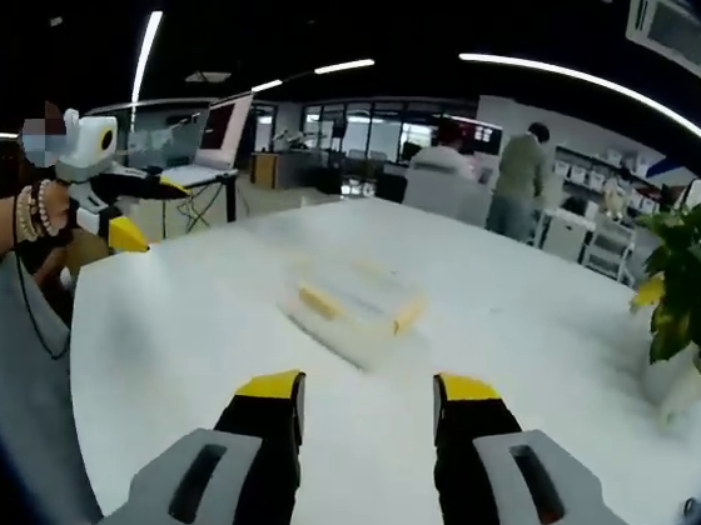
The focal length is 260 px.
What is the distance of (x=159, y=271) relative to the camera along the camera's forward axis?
1.424ft

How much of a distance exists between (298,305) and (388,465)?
0.879ft

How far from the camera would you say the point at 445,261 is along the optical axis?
1.986 feet

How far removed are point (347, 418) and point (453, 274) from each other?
0.41 meters

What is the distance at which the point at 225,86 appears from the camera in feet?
15.56

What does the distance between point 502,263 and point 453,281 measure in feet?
0.79

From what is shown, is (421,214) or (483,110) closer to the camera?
(421,214)

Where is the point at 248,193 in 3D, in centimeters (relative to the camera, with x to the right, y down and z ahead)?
(-190.8, -128.5, 457.3)

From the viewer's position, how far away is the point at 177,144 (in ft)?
15.33

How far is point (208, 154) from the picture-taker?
0.76 m

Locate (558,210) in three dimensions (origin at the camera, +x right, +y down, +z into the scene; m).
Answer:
(2.430, -0.605, 2.358)

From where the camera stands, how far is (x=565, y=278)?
0.58m

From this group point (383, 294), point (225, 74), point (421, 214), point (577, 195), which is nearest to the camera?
point (383, 294)

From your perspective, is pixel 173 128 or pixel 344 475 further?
pixel 173 128

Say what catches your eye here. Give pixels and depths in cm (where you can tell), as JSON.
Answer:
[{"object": "container", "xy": [352, 301], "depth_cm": 42.2}, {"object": "plant", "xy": [692, 286]}, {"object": "table", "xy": [202, 330], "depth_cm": 31.6}]

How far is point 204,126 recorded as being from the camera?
799mm

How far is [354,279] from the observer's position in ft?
1.62

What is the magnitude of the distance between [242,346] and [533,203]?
2.57 meters
